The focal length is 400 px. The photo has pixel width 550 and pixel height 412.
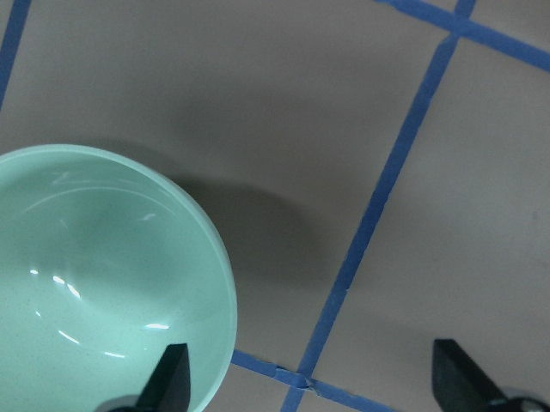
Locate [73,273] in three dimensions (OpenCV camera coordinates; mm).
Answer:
(-120, 39, 235)

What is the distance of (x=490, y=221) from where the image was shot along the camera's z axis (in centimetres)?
23.4

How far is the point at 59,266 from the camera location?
23.3cm

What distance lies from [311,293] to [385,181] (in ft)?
0.265

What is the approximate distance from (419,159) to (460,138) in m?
0.025

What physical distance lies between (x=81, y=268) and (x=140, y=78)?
0.116m

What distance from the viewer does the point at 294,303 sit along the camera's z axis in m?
0.245

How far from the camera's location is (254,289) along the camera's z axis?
9.63 inches

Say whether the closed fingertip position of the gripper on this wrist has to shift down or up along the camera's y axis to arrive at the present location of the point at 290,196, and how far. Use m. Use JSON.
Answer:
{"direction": "up", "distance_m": 0.064}

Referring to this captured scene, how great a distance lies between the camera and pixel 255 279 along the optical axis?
24.4 cm

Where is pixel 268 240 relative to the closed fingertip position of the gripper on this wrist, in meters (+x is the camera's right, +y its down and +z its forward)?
(-0.018, -0.037, 0.080)

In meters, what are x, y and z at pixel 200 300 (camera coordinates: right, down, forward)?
(-0.044, 0.054, 0.230)

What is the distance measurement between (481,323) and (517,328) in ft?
0.073

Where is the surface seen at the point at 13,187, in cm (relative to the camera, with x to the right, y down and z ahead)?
(-13.4, -1.0, 20.1)

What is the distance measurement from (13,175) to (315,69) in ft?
0.544

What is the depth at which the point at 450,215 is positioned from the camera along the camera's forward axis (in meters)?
0.234

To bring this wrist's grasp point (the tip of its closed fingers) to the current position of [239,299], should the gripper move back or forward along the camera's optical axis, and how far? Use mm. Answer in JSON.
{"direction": "forward", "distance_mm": 86}

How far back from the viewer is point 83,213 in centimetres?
22.9

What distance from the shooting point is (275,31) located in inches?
8.76

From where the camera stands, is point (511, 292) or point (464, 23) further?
point (511, 292)

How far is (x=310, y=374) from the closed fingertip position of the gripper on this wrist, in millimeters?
102

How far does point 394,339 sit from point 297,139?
0.446 ft

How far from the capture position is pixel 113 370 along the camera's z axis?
233 mm

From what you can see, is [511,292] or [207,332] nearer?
[207,332]
